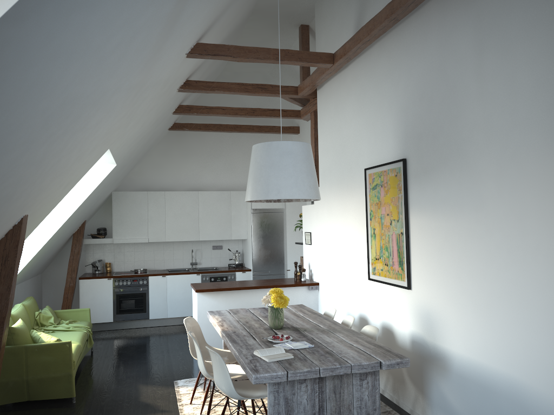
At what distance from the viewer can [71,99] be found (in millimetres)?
2894

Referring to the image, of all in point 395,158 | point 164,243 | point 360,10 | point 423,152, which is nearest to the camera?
point 423,152

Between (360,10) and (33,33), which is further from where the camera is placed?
(360,10)

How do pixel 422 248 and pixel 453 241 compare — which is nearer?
pixel 453 241

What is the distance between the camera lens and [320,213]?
6516 millimetres

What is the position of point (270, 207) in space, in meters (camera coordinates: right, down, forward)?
(-0.11, 0.00, 8.84)

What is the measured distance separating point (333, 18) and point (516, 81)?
340cm

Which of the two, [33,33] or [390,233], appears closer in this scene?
[33,33]

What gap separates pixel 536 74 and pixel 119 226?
23.3 feet

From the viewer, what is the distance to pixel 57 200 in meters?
4.78

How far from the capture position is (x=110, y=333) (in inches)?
309

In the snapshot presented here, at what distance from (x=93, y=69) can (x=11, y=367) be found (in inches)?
132

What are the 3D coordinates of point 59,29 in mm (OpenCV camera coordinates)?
(-938, -768, 2067)

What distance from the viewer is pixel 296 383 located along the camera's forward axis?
3.35 m

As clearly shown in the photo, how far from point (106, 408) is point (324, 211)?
3421 millimetres

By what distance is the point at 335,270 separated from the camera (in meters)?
6.01

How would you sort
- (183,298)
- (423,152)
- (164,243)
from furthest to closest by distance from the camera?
1. (164,243)
2. (183,298)
3. (423,152)

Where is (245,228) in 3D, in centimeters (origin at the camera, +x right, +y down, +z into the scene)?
(-59, 40, 899)

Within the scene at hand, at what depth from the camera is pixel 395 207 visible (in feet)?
14.7

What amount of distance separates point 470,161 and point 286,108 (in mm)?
6630

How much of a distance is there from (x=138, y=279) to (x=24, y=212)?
14.4ft

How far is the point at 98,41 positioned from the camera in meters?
2.57

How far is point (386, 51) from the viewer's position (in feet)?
15.3
